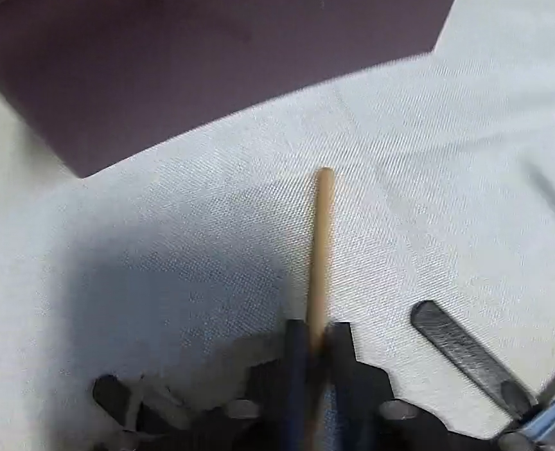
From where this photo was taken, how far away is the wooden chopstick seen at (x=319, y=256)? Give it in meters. About 0.127 metres.
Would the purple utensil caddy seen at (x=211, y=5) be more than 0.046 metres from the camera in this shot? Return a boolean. True
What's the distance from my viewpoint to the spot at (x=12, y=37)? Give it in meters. About 0.075 metres.
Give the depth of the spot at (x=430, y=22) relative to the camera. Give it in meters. About 0.140 metres.
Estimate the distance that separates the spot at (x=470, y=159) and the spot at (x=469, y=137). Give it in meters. About 0.010 metres.
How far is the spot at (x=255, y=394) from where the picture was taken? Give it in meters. About 0.087 metres.
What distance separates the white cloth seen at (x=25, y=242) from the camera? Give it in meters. About 0.133 metres.
